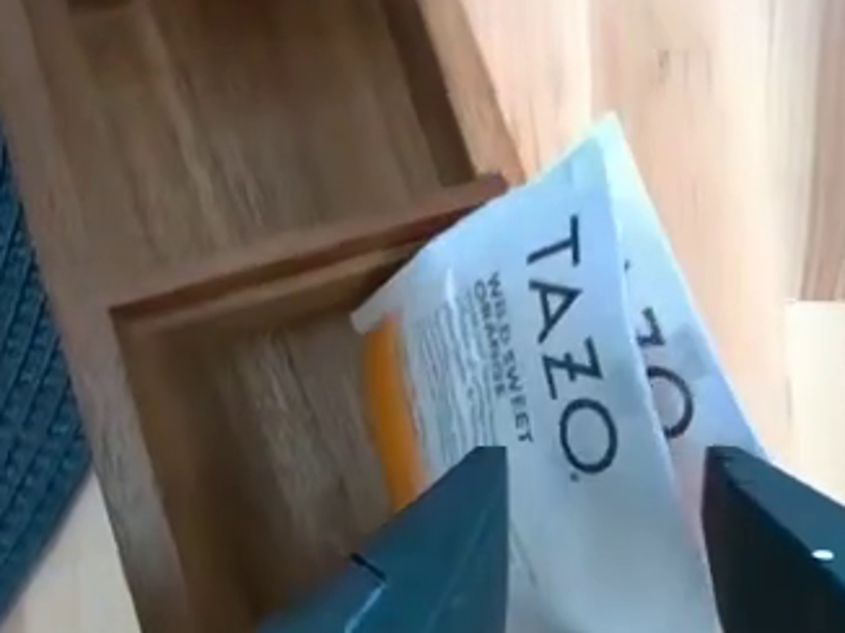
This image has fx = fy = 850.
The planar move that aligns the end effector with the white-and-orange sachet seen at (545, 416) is 0.010 m left and 0.007 m up.
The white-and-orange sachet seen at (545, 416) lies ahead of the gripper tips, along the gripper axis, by 0.010 m.
